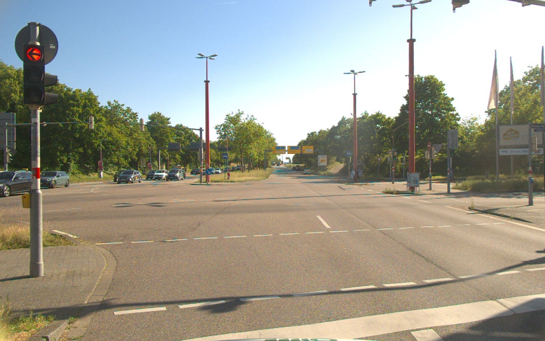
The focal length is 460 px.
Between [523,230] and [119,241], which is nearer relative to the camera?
[119,241]

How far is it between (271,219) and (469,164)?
2380 inches

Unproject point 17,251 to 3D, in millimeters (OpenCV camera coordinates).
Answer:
(-4933, 1523, 8707)

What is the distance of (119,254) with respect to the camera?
28.3ft

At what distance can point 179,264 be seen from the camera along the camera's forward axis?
25.0 feet

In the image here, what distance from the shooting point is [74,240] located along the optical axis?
31.8 feet

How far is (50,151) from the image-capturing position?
202 feet

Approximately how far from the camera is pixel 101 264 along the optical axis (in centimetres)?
754

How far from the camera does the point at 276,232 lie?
11369 millimetres

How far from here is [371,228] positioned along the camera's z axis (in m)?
12.3

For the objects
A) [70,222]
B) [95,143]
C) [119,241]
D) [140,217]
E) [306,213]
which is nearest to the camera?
[119,241]

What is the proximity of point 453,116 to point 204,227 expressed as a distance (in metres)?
60.6

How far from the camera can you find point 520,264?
7706 mm

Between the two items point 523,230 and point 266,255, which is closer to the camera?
point 266,255

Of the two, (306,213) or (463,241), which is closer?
(463,241)

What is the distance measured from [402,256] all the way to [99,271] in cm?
519

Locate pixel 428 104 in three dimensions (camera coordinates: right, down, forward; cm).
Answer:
(2122, -839, 6435)

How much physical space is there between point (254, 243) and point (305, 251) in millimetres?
1359

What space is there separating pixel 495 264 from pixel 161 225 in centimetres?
836

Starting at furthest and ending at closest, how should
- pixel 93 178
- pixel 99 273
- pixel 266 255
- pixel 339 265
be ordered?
1. pixel 93 178
2. pixel 266 255
3. pixel 339 265
4. pixel 99 273

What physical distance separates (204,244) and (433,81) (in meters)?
63.1

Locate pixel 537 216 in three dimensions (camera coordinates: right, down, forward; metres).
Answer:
(8.59, 1.53, 15.10)

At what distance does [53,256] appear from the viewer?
831 centimetres
